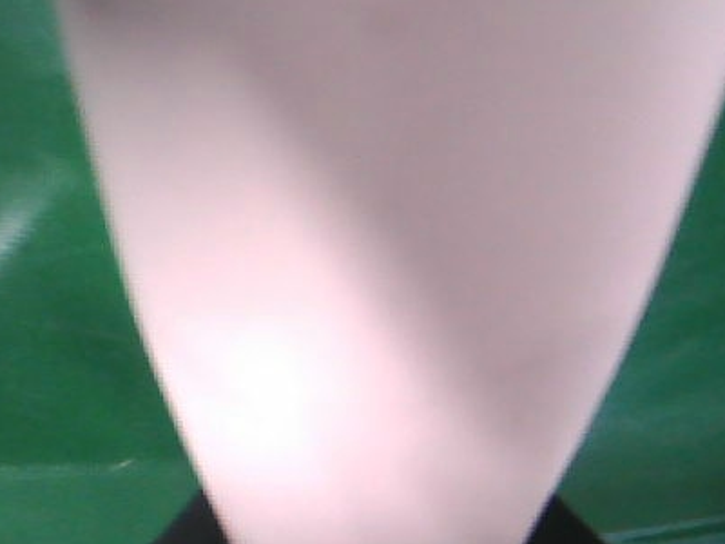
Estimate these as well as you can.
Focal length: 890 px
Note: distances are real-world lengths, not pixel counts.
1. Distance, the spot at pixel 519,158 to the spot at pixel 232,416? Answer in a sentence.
The spot at pixel 519,158 and the spot at pixel 232,416 sit about 3.5 cm from each other.
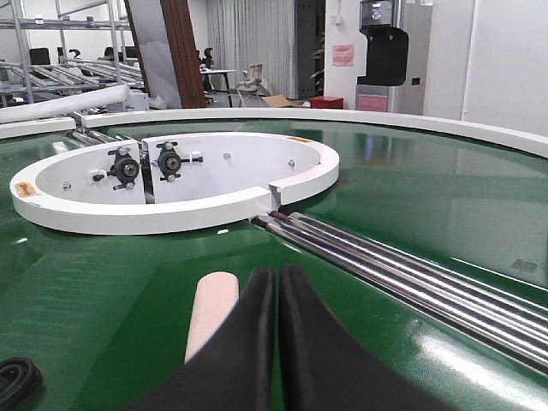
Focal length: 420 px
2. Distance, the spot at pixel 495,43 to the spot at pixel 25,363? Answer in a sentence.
The spot at pixel 495,43 and the spot at pixel 25,363 sit about 352.8 cm from each other.
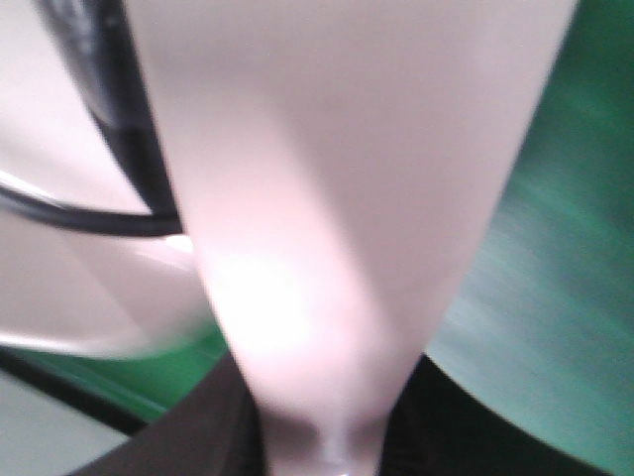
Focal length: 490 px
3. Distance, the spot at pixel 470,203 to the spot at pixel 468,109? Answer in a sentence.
The spot at pixel 470,203 and the spot at pixel 468,109 sit about 2.8 cm from each other.
